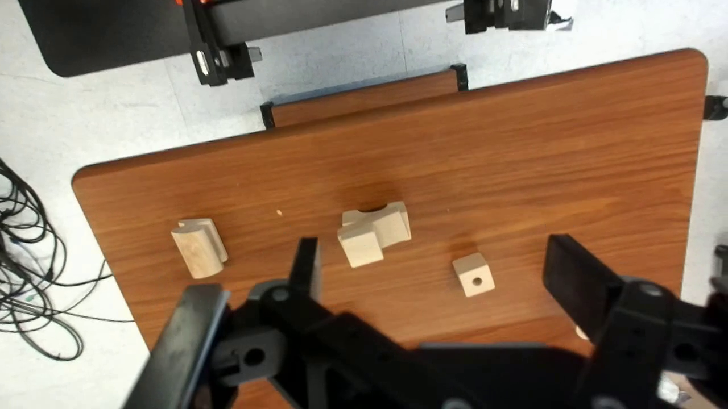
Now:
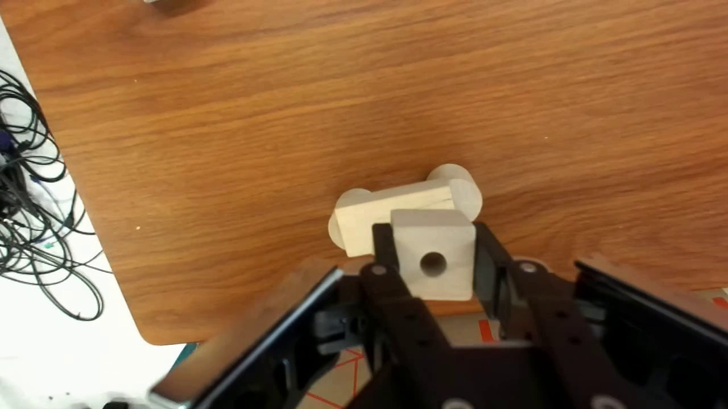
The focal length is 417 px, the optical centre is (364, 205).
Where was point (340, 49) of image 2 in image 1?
hidden
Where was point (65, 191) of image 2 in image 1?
[45, 249]
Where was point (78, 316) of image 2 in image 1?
[58, 356]
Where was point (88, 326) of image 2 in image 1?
[68, 365]
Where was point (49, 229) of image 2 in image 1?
[28, 284]
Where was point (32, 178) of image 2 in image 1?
[11, 240]
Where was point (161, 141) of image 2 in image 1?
hidden
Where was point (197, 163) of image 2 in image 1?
hidden
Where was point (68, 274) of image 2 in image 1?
[48, 321]
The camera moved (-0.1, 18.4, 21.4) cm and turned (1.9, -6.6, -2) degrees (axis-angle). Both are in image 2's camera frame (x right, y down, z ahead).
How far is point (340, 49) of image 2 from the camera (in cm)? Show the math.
Match in image 1: hidden, so can't triangulate
Depth ≈ 22.9 cm
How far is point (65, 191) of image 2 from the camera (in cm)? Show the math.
Match in image 1: (45, 249)
Lens distortion: small
Without the rotation = (45, 249) rotated by (-1.9, 6.6, 2) degrees = (113, 250)
Parallax in y = 250 − 191 = 59 px
Pixels from centre = 250 − 205 = 45 px
Depth = (focal length × move down − pixels from centre × move ahead) ÷ parallax = (417 × 18.4 − 45 × 21.4) ÷ 59 = (7672.8 − 963) ÷ 59 = 6709.8 ÷ 59 = 113.7 cm
